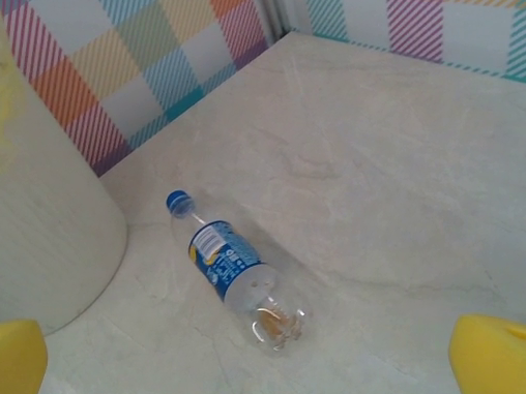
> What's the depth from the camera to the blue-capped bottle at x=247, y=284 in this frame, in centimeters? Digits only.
35.6
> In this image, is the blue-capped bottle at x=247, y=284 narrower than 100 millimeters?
Yes
